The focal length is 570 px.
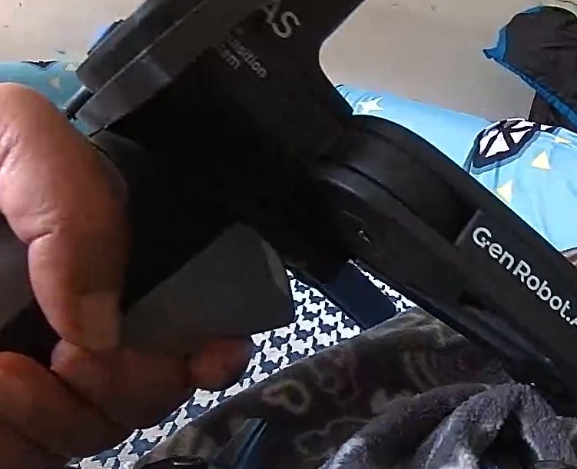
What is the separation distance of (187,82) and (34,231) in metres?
0.042

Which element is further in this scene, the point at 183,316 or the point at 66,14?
the point at 66,14

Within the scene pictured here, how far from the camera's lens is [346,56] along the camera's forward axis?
1607 millimetres

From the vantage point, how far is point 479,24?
170.1 centimetres

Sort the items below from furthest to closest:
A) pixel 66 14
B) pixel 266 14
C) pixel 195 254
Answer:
pixel 66 14
pixel 195 254
pixel 266 14

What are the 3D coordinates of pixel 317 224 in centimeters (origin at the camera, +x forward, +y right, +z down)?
(14.3, 0.7, -0.3)

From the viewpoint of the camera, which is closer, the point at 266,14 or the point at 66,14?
the point at 266,14

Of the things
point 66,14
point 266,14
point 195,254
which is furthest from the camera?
point 66,14

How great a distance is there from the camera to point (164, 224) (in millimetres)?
140

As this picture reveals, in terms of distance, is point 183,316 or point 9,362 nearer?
point 9,362

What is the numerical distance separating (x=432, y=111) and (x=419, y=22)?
116.6 cm

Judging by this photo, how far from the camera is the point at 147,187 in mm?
135

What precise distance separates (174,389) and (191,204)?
49mm

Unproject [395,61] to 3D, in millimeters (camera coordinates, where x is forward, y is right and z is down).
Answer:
(1656, 309, -527)

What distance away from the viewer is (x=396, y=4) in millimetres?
1601

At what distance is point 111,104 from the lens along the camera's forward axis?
11.2cm

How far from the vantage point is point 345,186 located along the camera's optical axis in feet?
0.390

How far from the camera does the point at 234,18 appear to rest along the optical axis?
10.1 centimetres

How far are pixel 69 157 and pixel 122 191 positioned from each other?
0.054 feet

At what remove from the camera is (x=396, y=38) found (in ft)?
5.362

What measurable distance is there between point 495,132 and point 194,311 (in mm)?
463

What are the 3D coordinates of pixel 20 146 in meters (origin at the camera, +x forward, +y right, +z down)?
(0.107, -0.055, -0.019)

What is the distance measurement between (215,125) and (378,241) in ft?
0.147
